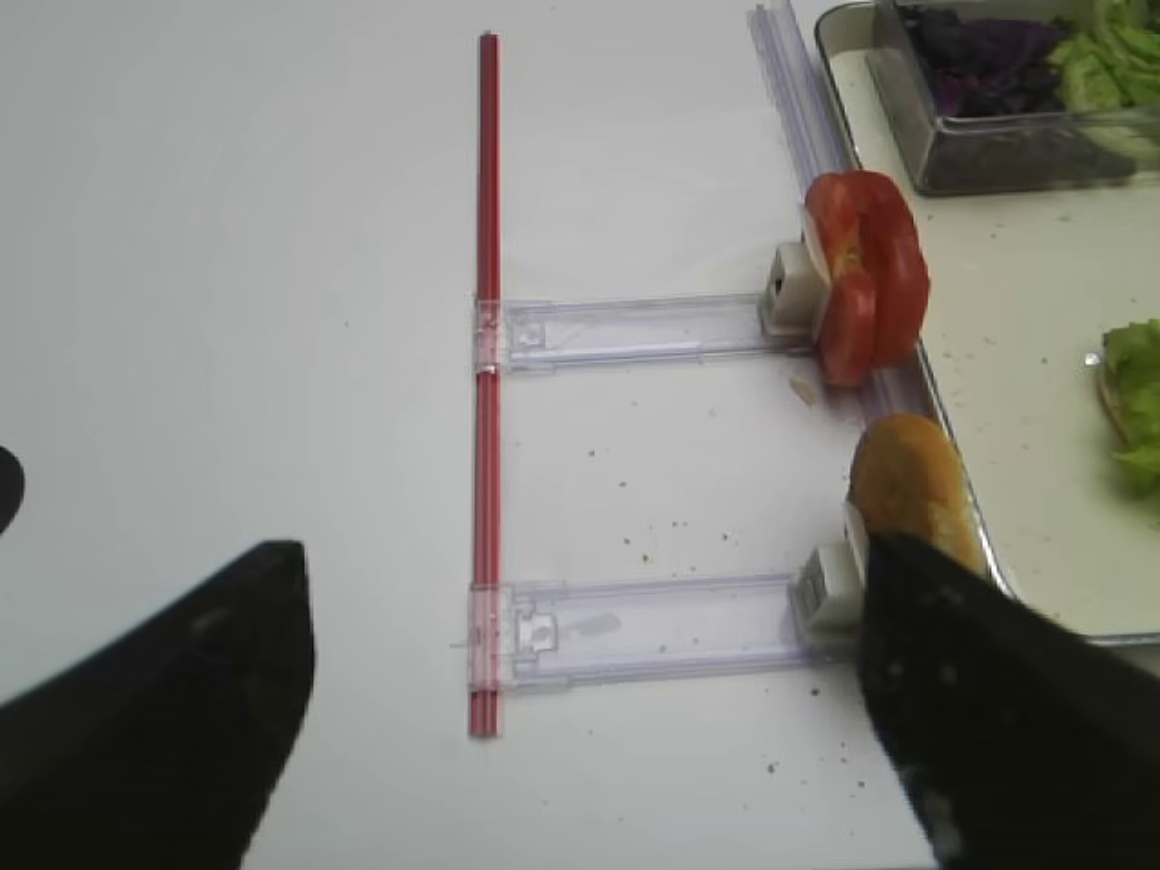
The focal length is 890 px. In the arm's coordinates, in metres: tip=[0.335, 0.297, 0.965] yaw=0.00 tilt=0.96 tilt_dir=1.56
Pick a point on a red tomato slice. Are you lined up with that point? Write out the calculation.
Red tomato slice: at (847, 327)
Going straight down, the gripper lands at: (575, 826)
Gap right in the image ≈ 0.106 m
Gap up in the image ≈ 0.169 m
Image right, in the arm's axes = (cos(yaw), sin(yaw)) = (cos(0.00), sin(0.00)) = (1.000, 0.000)
Image up, in the arm's axes = (-sin(yaw), cos(yaw)) = (0.000, 1.000)
Move = gap right × image right + gap up × image up = 0.106 × (1.000, 0.000) + 0.169 × (0.000, 1.000) = (0.106, 0.169) m
New position = tip + move = (0.335, 0.297) + (0.106, 0.169) = (0.441, 0.466) m
Length of the move = √(0.106² + 0.169²) = 0.199 m
Lined up (within 0.02 m)? 0.199 ≥ 0.02, so no
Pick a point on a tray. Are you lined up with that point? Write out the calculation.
Tray: at (1041, 270)
Going straight down, the gripper lands at: (575, 826)
Gap right in the image ≈ 0.220 m
Gap up in the image ≈ 0.235 m
Image right, in the arm's axes = (cos(yaw), sin(yaw)) = (cos(0.00), sin(0.00)) = (1.000, 0.000)
Image up, in the arm's axes = (-sin(yaw), cos(yaw)) = (0.000, 1.000)
Move = gap right × image right + gap up × image up = 0.220 × (1.000, 0.000) + 0.235 × (0.000, 1.000) = (0.220, 0.235) m
New position = tip + move = (0.335, 0.297) + (0.220, 0.235) = (0.555, 0.532) m
Length of the move = √(0.220² + 0.235²) = 0.322 m
Lined up (within 0.02 m)? 0.322 ≥ 0.02, so no
